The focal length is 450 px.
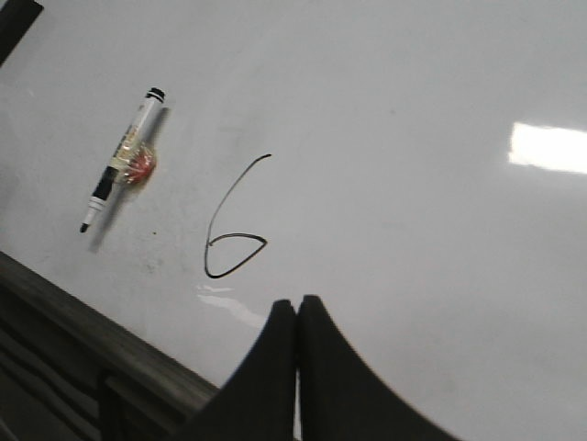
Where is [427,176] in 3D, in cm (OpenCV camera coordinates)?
(7.9, -2.1, 27.2)

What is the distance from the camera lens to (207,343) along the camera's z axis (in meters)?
0.302

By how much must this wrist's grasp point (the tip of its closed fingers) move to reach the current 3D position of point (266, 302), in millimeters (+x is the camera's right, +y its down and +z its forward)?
(-21, 28, 175)

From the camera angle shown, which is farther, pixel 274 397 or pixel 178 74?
pixel 178 74

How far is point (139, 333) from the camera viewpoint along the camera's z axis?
1.093ft

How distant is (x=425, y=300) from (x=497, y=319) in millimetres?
37

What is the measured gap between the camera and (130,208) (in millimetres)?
389

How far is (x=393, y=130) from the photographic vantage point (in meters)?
0.295

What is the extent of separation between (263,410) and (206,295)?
0.843ft

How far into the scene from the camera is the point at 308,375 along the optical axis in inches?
3.40

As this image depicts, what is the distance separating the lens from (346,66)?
1.095 feet

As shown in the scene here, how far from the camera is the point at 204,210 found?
347mm

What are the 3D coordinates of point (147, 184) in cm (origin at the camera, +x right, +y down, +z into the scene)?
(-13.0, -2.3, 39.1)

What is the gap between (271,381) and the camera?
7.7 centimetres

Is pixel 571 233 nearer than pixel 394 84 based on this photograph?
Yes

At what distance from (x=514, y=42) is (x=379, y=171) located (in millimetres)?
112

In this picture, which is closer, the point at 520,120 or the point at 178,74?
the point at 520,120

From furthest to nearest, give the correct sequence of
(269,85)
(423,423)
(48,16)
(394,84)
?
1. (48,16)
2. (269,85)
3. (394,84)
4. (423,423)

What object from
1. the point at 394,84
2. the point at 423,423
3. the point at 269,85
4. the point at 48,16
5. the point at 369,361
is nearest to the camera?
the point at 423,423

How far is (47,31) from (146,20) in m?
0.199

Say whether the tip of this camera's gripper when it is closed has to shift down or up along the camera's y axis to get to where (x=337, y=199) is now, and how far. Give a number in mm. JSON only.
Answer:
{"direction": "up", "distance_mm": 39}

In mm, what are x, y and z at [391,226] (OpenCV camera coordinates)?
(57, 9, 271)

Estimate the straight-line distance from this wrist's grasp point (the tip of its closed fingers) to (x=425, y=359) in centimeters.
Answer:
14.3

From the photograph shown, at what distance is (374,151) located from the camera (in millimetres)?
296

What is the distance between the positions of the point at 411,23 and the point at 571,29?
0.101 meters

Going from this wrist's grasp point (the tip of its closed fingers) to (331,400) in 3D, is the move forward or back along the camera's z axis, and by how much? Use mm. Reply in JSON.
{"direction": "back", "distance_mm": 46}

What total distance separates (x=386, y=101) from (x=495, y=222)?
112mm
